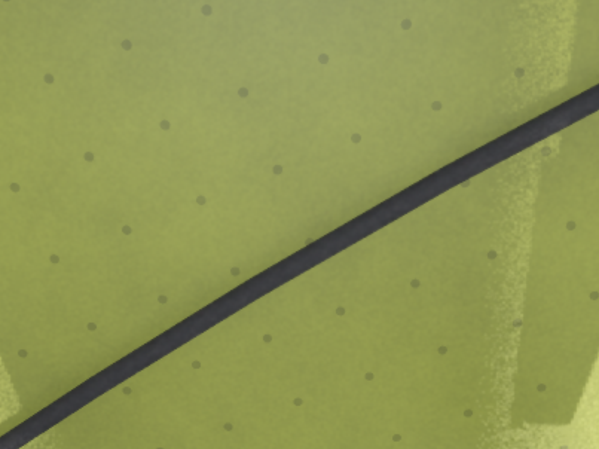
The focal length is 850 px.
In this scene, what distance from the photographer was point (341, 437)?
0.402 ft

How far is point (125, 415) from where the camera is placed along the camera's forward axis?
0.122 meters

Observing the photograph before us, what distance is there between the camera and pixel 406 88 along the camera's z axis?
0.105 meters

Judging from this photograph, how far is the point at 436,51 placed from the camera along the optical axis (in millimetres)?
104

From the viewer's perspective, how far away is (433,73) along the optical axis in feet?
0.343

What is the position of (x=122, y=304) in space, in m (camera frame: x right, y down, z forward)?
(-0.024, 0.011, 0.116)

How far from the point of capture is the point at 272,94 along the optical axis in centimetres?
10.6

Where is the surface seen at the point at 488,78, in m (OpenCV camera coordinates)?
(0.023, -0.018, 0.105)

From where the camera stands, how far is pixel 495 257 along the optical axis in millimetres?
113

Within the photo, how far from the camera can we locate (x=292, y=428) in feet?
0.401

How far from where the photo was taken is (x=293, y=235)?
0.368 ft

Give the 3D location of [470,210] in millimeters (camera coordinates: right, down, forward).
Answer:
(22, -2, 110)
